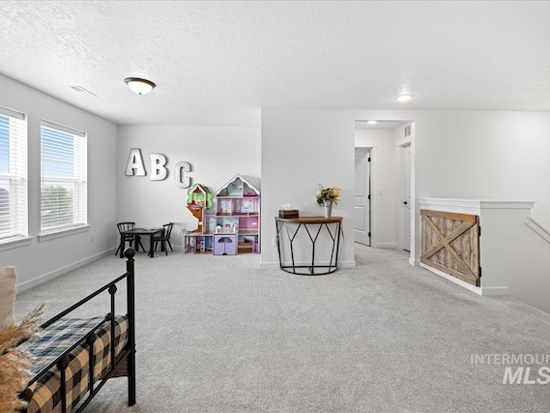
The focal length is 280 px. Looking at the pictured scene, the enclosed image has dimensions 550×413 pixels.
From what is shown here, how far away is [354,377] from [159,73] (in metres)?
3.42

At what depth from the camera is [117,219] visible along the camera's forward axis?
5662 millimetres

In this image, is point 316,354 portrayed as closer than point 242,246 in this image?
Yes

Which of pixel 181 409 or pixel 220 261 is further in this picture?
pixel 220 261

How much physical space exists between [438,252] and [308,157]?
2.35 metres

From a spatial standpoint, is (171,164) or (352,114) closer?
(352,114)

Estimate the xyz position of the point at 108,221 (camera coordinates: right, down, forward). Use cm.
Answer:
(-315, 28, 539)

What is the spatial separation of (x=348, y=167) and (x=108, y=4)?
3440 mm

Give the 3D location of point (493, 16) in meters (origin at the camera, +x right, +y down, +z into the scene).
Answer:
(1.64, -1.42, 2.08)

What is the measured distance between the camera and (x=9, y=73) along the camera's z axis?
10.3 feet

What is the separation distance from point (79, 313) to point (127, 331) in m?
1.53

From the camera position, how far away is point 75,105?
4391mm

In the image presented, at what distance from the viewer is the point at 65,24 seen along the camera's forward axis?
2.22 metres

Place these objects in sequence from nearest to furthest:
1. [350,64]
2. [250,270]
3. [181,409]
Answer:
[181,409]
[350,64]
[250,270]

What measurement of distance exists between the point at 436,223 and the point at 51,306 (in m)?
4.84

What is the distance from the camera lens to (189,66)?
2.97m

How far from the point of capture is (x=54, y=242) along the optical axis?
3.99m

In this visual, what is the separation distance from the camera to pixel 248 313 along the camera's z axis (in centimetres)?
274

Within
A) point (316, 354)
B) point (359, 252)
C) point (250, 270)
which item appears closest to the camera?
point (316, 354)

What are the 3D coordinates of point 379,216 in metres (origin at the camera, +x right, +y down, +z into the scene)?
(2.24, 0.21, 5.96)

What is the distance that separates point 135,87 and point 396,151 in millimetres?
4890

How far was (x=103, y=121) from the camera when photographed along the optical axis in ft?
17.0

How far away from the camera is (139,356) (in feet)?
6.63
